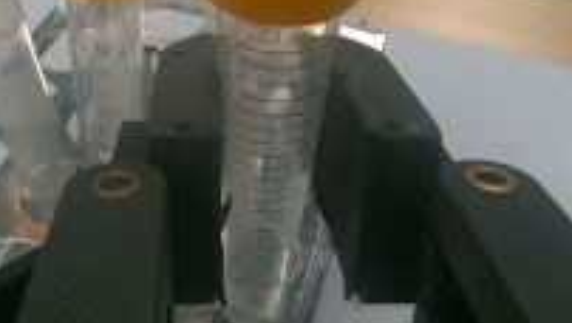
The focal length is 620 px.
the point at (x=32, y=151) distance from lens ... 0.146 metres
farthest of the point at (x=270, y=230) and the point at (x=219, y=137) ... The point at (x=270, y=230)
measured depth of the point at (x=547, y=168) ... 0.264 metres
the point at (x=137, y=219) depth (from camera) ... 0.066 metres
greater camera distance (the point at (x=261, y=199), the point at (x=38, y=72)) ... The point at (x=38, y=72)
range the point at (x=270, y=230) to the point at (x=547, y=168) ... 0.195 metres
